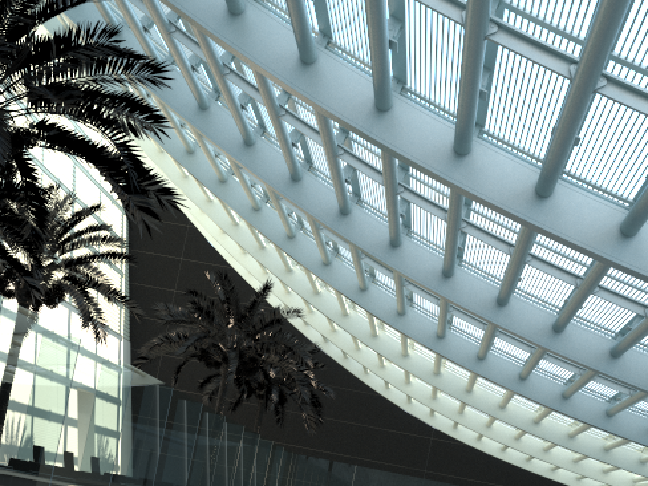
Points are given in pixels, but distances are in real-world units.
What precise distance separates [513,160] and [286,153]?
5758 millimetres

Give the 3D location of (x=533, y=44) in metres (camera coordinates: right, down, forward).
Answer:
(1.65, -1.53, 9.50)

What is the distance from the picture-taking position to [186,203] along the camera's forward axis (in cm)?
3807

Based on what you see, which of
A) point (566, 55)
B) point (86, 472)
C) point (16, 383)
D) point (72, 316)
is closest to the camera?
point (566, 55)

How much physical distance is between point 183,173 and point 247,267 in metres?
6.56

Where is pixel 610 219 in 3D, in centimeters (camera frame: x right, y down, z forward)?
(294, -22, 1208)

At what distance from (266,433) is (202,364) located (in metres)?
3.57

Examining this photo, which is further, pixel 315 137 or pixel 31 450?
pixel 315 137

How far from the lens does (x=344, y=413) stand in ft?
140

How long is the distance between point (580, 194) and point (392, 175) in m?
3.19

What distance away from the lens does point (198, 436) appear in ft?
77.3

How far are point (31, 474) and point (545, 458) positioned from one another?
2393 centimetres

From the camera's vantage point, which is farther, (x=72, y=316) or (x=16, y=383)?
(x=72, y=316)

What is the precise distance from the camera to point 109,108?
14061 millimetres

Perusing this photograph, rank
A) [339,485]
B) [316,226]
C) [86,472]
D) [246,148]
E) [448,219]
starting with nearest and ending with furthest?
[448,219] → [86,472] → [246,148] → [316,226] → [339,485]

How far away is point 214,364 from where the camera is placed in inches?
1231

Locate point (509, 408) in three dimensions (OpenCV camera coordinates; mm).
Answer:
(4795, 4256, 29674)

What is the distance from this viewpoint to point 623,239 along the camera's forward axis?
1203cm

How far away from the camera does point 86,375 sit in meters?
15.7

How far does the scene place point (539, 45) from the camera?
9473 mm

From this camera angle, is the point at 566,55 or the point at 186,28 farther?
the point at 186,28

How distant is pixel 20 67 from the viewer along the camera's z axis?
1322cm

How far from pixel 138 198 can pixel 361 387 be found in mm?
30493
